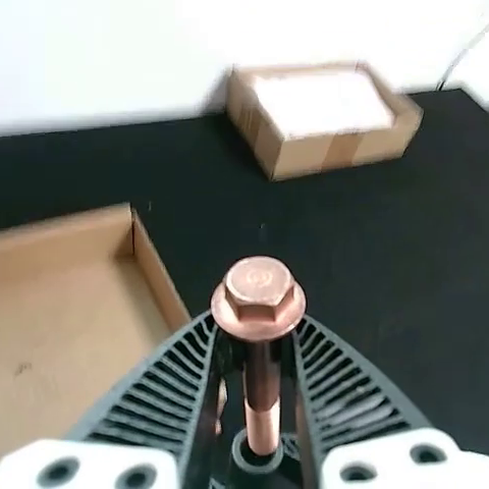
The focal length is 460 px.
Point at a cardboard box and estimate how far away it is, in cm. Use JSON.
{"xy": [283, 158], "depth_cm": 45.1}
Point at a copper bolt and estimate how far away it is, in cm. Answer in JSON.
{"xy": [259, 301], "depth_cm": 10.6}
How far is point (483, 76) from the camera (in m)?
0.704
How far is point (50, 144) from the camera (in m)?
0.415
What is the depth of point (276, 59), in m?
0.502
